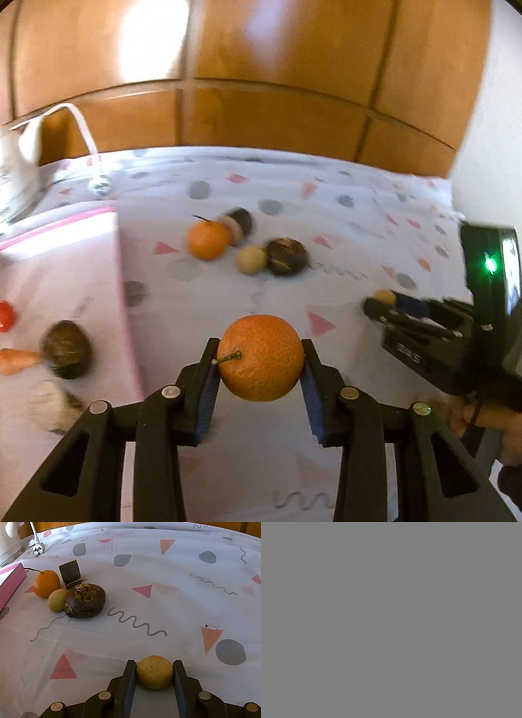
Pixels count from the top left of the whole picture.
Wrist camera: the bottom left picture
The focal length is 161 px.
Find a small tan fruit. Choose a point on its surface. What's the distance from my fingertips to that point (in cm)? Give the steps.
Where the fingertips would meet: pixel (155, 665), depth ≈ 12.9 cm
Small tan fruit: pixel (155, 671), depth ≈ 10.5 cm
Forward = object depth - fingertip depth = 10.5 - 12.9 = -2.4 cm
Right of the fingertips ≈ 0.0 cm
Down from the fingertips ≈ -0.2 cm
Total distance = sqrt(forward^2 + right^2 + down^2) = sqrt((-2.4)^2 + 0.0^2 + (-0.2)^2) = 2.4 cm
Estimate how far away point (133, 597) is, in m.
0.18
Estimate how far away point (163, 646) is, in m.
0.14
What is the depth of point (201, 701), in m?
0.07
